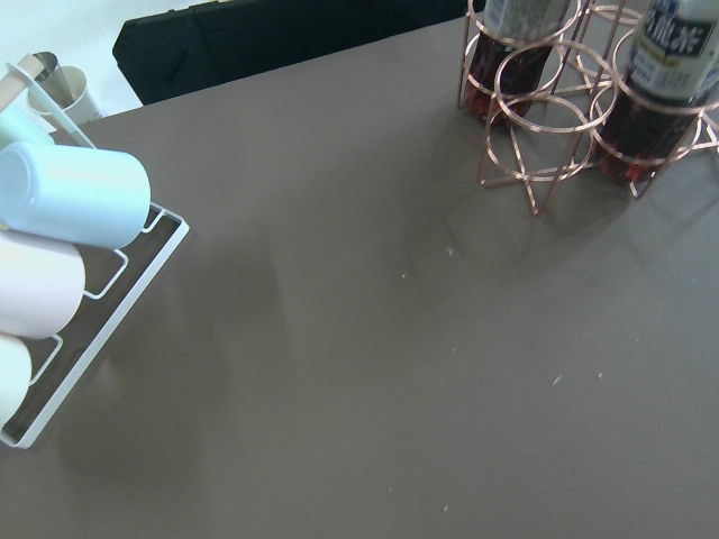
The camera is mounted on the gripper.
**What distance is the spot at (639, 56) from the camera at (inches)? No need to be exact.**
Estimated at 17 inches.

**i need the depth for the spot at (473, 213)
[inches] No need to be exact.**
Roughly 20 inches from the viewpoint.

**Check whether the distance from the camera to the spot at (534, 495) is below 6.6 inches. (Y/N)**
N.

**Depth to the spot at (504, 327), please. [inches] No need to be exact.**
I'd say 18 inches.

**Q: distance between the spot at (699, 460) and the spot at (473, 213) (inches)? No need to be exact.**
I get 11 inches.

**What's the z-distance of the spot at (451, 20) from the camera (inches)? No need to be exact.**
Close to 25 inches.

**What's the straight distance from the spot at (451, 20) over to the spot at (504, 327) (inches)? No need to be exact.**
Straight line: 16 inches.

